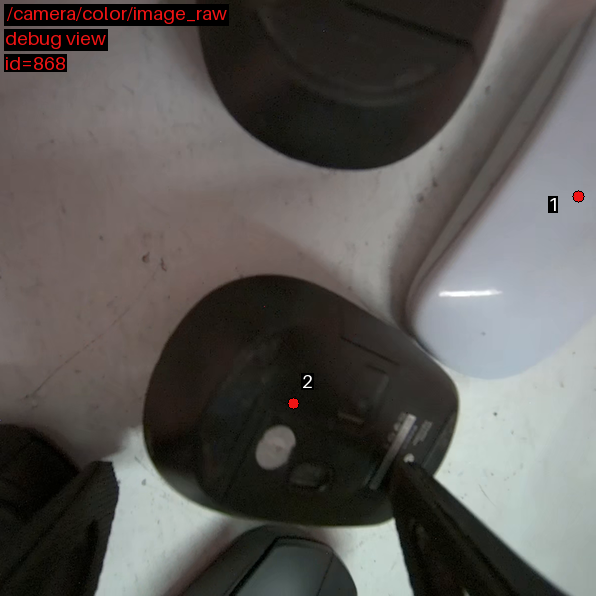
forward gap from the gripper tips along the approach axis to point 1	29 mm
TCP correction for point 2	Right: 10 mm; up: 32 mm
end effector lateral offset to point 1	Right: 88 mm
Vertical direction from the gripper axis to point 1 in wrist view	Up
